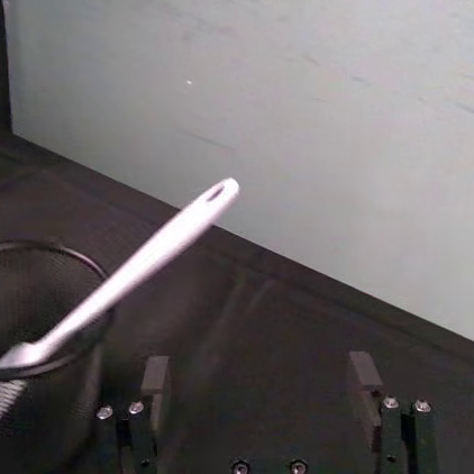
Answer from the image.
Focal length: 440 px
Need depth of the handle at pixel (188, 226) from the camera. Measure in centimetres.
about 19.3 cm
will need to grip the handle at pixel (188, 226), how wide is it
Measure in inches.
about 0.5 in
